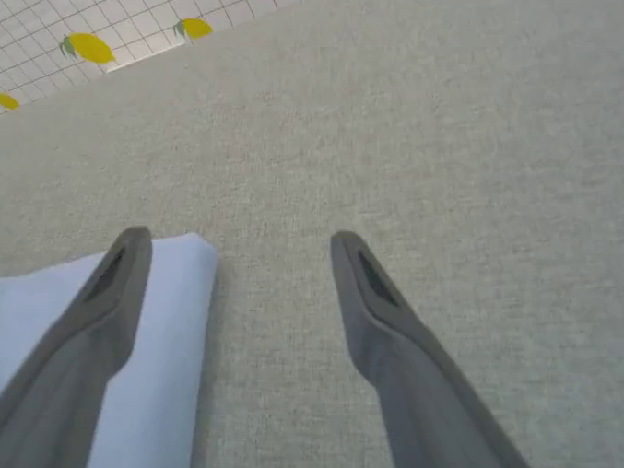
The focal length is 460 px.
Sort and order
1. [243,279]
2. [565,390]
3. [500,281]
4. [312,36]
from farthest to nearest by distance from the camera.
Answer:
[312,36] > [243,279] > [500,281] > [565,390]

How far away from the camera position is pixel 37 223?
0.869 feet

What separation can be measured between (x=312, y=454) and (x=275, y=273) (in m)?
0.07

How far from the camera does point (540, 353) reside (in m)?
0.15

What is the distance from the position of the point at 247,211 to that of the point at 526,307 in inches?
4.62

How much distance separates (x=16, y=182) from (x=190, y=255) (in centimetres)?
21.5

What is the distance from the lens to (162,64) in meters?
0.34

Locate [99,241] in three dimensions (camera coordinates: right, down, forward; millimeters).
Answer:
(-117, 5, 235)

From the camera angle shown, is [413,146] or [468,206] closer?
[468,206]

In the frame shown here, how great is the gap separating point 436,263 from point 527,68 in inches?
4.31

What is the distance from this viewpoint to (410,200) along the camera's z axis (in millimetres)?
195

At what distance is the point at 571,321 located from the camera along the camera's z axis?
156 mm

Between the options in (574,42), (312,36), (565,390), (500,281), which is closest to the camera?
(565,390)

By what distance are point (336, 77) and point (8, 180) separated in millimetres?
260

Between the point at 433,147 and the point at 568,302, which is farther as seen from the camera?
the point at 433,147

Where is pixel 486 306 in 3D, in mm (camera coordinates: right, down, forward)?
(56, 23, 164)

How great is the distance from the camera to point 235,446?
0.538ft

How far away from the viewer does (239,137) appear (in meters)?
0.25

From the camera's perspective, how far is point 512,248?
0.17m

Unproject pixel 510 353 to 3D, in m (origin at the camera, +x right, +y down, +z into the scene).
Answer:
(0.059, 0.036, 0.155)

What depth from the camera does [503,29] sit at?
240 millimetres

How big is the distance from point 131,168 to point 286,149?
0.343 ft

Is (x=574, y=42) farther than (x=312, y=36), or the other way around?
(x=312, y=36)
